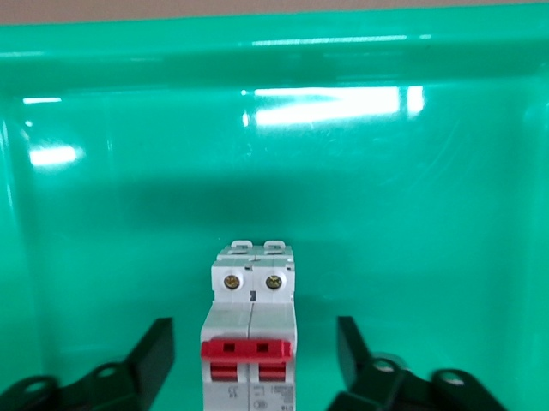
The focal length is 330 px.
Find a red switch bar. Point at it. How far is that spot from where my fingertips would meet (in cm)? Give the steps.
Where the fingertips would meet: pixel (254, 327), depth ≈ 16.4 cm
Red switch bar: pixel (232, 350), depth ≈ 12.2 cm
Forward = object depth - fingertip depth = 12.2 - 16.4 = -4.2 cm
Right of the fingertips ≈ -0.6 cm
Down from the fingertips ≈ -0.6 cm
Distance = sqrt(forward^2 + right^2 + down^2) = sqrt((-4.2)^2 + (-0.6)^2 + (-0.6)^2) = 4.3 cm
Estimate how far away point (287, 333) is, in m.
0.13
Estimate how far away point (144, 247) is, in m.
0.18
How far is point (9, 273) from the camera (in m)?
0.18
